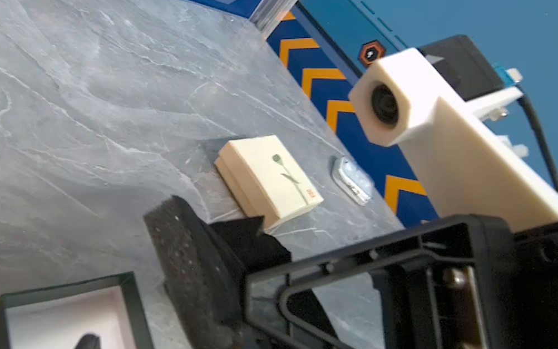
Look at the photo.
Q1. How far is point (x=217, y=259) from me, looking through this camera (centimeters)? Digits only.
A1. 13.7

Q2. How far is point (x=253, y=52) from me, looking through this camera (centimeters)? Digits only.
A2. 66.0

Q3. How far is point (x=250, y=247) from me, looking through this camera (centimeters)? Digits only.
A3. 15.8

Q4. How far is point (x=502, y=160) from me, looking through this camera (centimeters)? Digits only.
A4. 16.7

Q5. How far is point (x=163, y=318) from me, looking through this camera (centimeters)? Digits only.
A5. 26.5

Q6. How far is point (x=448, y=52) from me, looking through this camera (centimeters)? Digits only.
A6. 18.7

